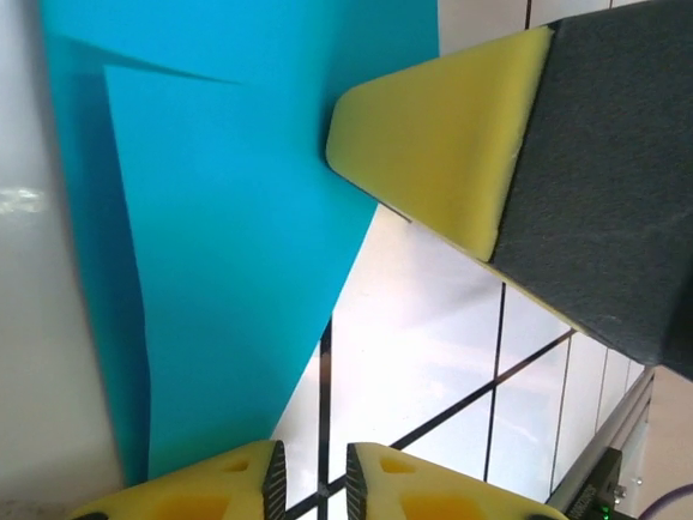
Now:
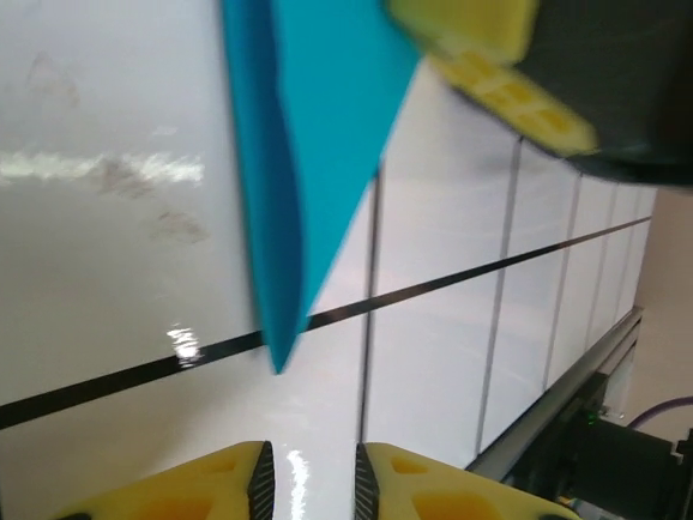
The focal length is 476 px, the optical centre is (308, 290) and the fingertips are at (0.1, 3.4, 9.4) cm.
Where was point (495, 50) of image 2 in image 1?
[466, 249]
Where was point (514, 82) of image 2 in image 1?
[490, 269]
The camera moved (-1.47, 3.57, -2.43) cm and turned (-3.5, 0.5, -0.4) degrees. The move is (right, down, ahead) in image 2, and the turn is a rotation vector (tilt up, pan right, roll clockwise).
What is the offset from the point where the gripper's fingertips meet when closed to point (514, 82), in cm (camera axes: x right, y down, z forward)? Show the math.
Same point in image 1: (490, 269)
Lens distortion: small
Corrected for the turn = (490, 269) rotated by (3.5, -0.5, 0.4) degrees = (486, 241)
Parallax in y = 241 − 82 = 159 px
Pixels from centre = 241 − 290 = -49 px
Depth = (focal length × move down − pixels from centre × move ahead) / parallax = (476 × 3.57 − (-49) × (-2.43)) / 159 = (1699.32 − 119.07) / 159 = 1580.25 / 159 = 9.9 cm
Right of the camera = (x − centre x) × depth / focal length = (514 − 308) × 9.9 / 476 = 4.3 cm
Down from the camera = (y − centre y) × depth / focal length = (82 − 290) × 9.9 / 476 = -4.3 cm
Offset = (right, down, depth) − fingertips = (4.3, -4.3, 9.9) − (0.1, 3.4, 9.4) = (4.2, -7.7, 0.5) cm
Is that point where the fingertips would close? no
